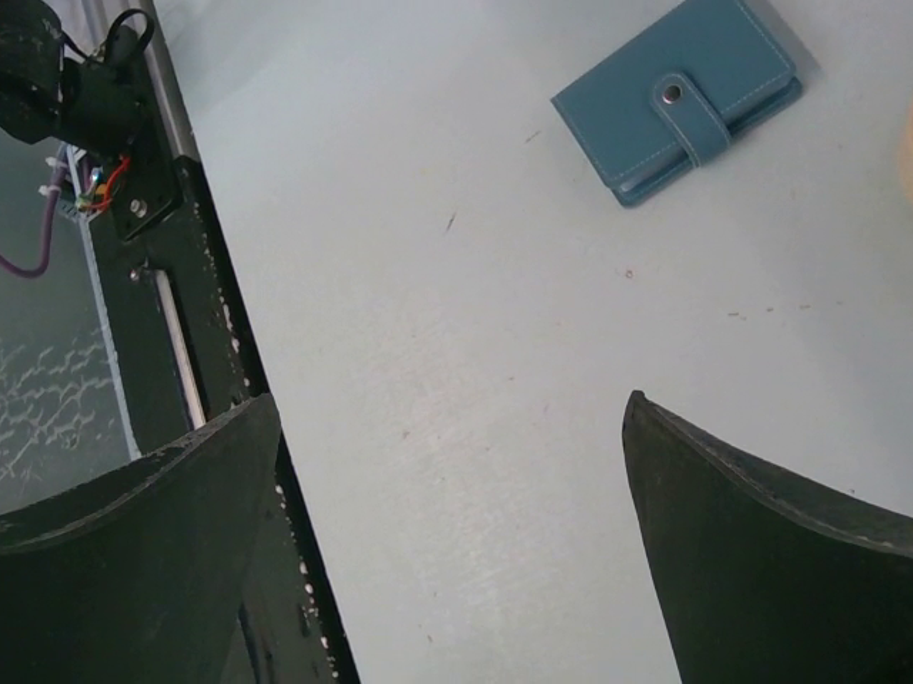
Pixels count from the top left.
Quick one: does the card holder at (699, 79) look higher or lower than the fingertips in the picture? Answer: higher
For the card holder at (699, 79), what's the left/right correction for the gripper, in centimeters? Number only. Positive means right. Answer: 13
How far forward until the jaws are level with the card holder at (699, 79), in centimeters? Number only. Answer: 22
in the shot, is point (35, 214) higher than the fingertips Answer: yes
